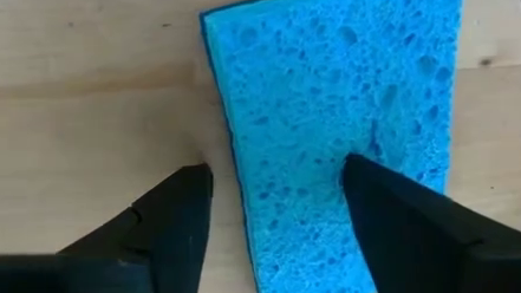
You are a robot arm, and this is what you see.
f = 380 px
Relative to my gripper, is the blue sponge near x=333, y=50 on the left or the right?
right
